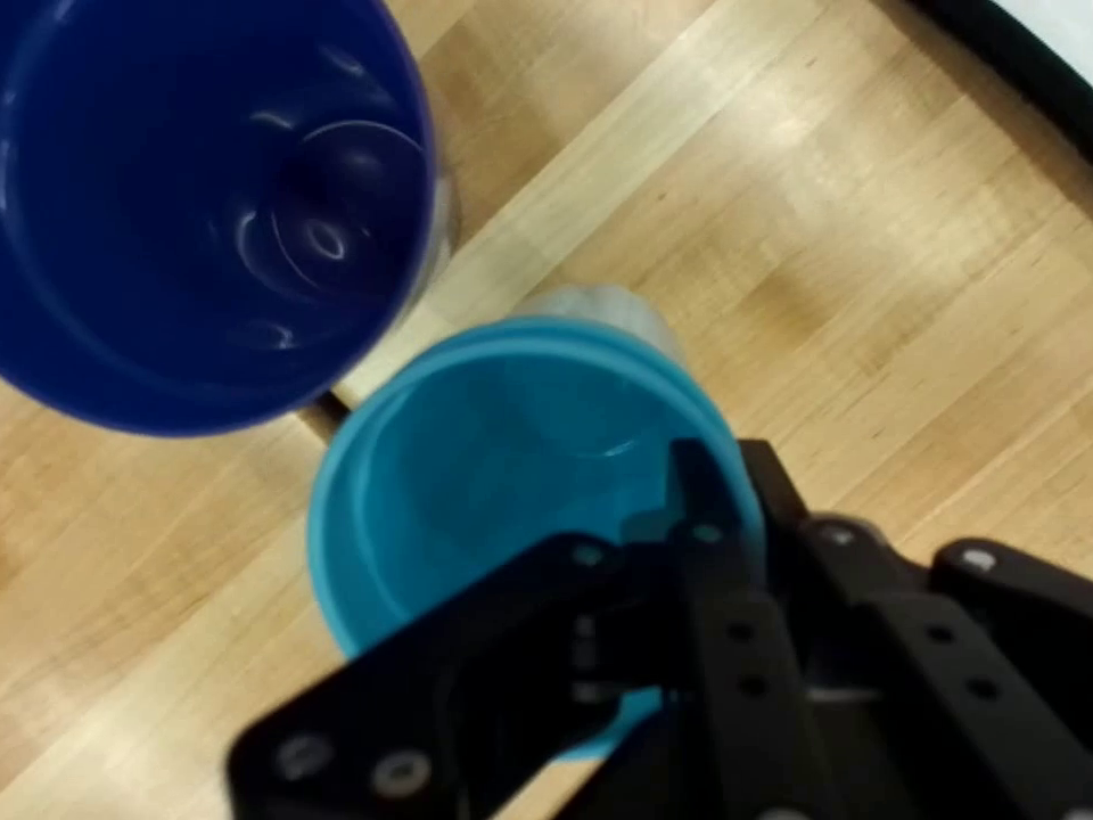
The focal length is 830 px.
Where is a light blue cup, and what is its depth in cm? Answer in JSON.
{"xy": [499, 453], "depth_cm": 21.1}
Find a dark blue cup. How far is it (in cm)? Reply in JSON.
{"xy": [124, 271], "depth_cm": 18.9}
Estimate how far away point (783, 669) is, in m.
0.09
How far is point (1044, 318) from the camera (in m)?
0.29
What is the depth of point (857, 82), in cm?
27.7
